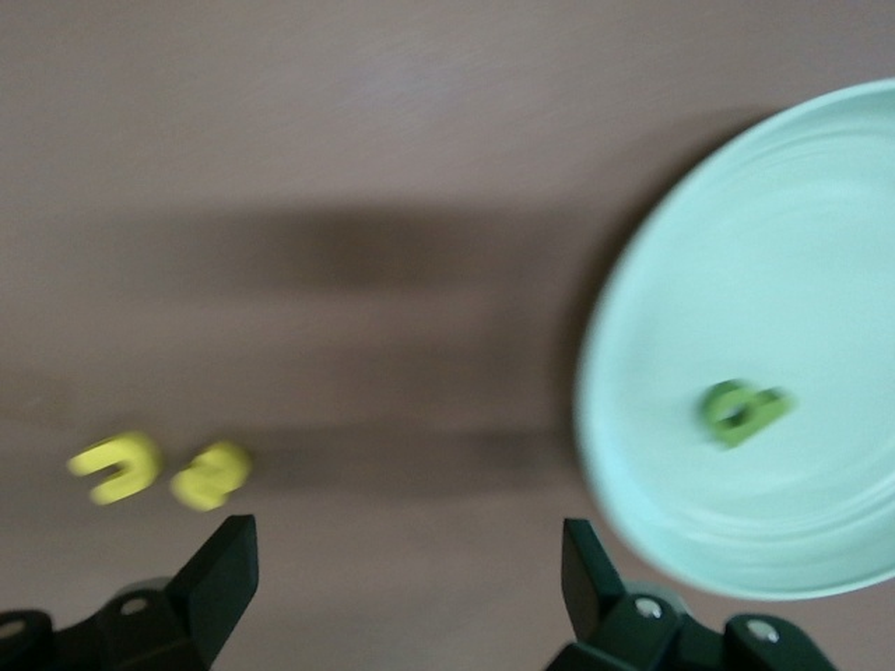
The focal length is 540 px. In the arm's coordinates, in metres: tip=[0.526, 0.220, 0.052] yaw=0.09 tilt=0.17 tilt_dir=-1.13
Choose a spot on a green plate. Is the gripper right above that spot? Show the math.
Green plate: pixel (839, 252)
Going straight down, the gripper lands at: (414, 447)
Offset right in the image ≈ 0.161 m
Offset up in the image ≈ 0.076 m
Image right, in the arm's axes = (cos(yaw), sin(yaw)) = (cos(0.09), sin(0.09)) = (0.996, 0.090)
Image up, in the arm's axes = (-sin(yaw), cos(yaw)) = (-0.090, 0.996)
Move = offset right × image right + offset up × image up = 0.161 × (0.996, 0.090) + 0.076 × (-0.090, 0.996) = (0.154, 0.090) m
Target = tip + move = (0.526, 0.220) + (0.154, 0.090) = (0.680, 0.310) m
Distance to move = √(0.154² + 0.090²) = 0.178 m
Lined up (within 0.02 m)? 0.178 ≥ 0.02, so no
